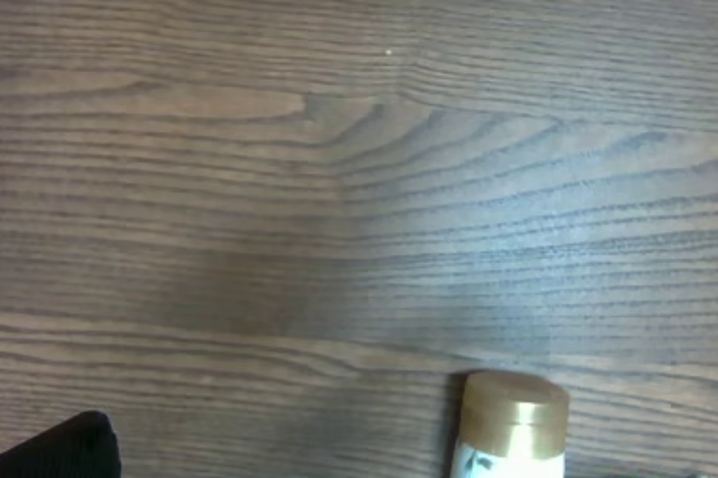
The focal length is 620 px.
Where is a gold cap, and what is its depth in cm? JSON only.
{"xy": [514, 407], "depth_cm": 26.0}
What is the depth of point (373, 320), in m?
0.306
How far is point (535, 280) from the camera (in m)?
0.310
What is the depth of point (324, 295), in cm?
30.6
